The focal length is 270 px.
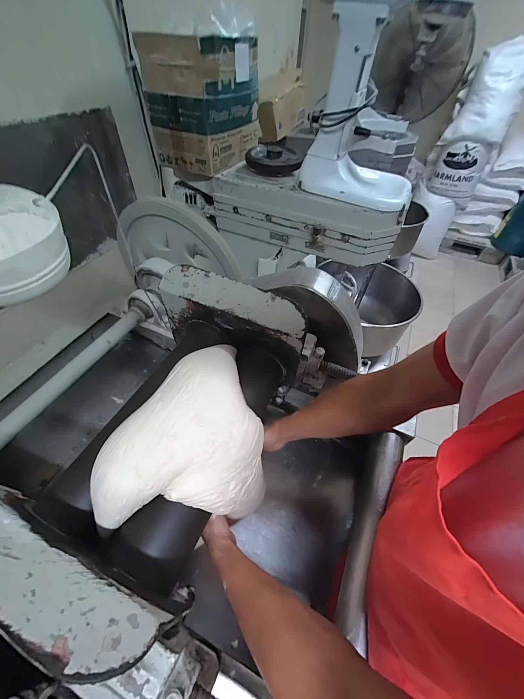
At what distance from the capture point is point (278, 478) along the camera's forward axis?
2.799 feet

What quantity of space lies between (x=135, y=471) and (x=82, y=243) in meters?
0.991

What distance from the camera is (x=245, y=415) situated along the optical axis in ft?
1.440

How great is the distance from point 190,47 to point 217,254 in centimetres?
52.8

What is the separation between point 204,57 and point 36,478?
47.60 inches

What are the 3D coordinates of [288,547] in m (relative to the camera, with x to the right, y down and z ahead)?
(0.074, 0.553, 0.744)

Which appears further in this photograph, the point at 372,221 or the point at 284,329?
the point at 372,221

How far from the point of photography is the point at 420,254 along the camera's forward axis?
2449 millimetres

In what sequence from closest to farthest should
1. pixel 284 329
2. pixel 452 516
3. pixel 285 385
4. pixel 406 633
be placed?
pixel 452 516 < pixel 406 633 < pixel 284 329 < pixel 285 385

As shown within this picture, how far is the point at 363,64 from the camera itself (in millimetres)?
679

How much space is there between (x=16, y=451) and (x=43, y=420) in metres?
0.091

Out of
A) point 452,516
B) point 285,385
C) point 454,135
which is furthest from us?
point 454,135

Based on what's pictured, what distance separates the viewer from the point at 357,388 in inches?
15.70

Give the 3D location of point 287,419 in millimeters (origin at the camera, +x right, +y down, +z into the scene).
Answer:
(50, 137, 522)

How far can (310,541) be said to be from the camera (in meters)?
0.757

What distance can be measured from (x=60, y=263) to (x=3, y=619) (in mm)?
385

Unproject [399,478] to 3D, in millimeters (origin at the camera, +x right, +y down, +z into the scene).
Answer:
(280, 264, 542)

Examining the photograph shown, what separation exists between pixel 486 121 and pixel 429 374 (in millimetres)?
2549

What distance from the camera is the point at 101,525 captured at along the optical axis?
14.17 inches

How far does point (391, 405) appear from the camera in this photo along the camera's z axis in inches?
14.60

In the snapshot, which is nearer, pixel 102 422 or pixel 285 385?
pixel 285 385

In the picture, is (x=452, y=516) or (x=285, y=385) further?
(x=285, y=385)

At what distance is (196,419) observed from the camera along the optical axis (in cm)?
39.5
